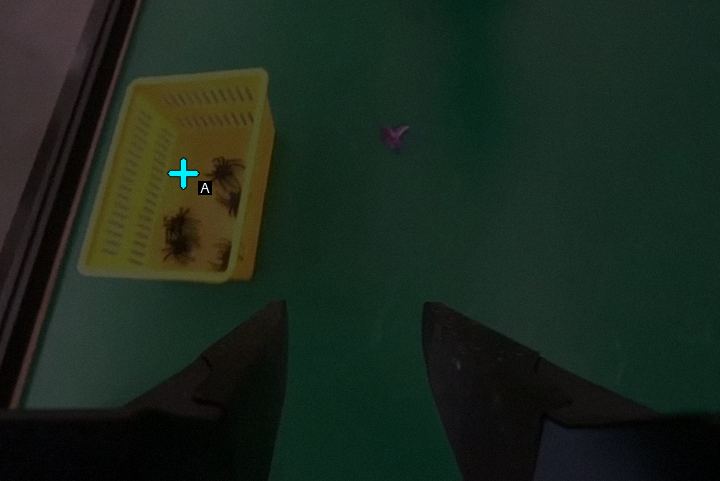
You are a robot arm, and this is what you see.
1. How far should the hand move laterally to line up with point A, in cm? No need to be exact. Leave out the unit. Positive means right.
-12
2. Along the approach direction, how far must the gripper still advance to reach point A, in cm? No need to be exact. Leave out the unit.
25
